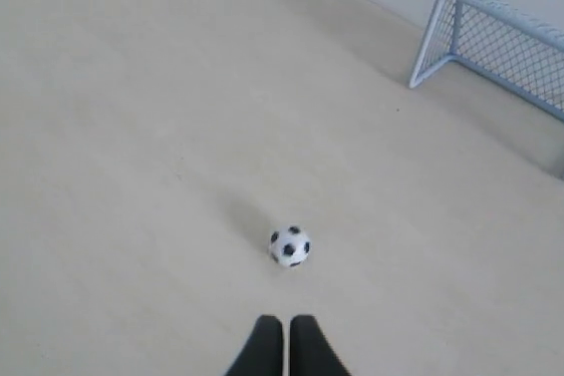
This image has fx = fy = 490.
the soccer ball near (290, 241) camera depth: 42.9 centimeters
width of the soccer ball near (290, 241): 3.5 centimeters
